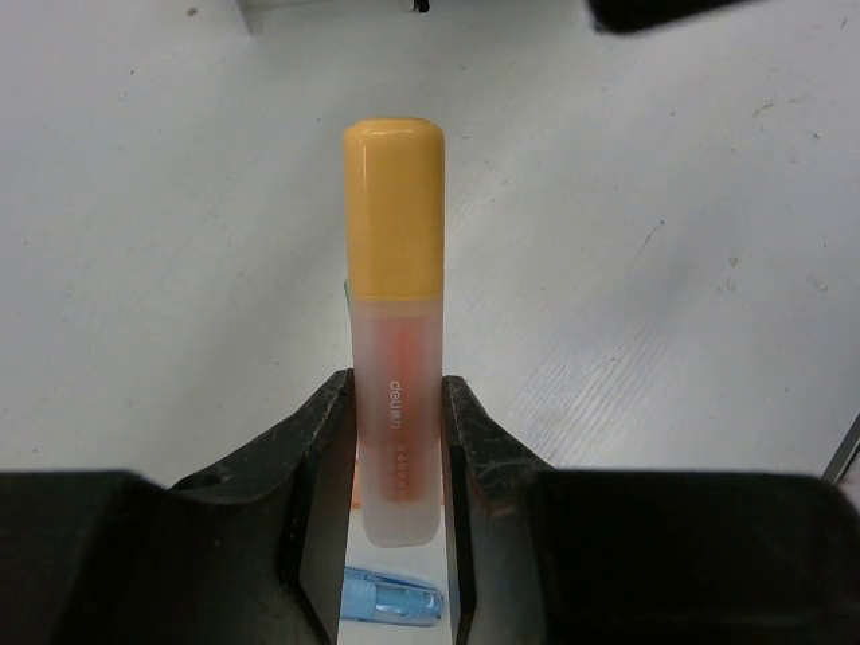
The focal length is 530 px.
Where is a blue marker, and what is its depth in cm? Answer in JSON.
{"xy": [374, 597], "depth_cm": 27.8}
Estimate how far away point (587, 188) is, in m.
0.324
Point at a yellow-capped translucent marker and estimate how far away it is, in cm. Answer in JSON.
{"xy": [393, 155], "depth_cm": 11.7}
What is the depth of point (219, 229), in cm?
32.1
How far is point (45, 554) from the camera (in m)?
0.031
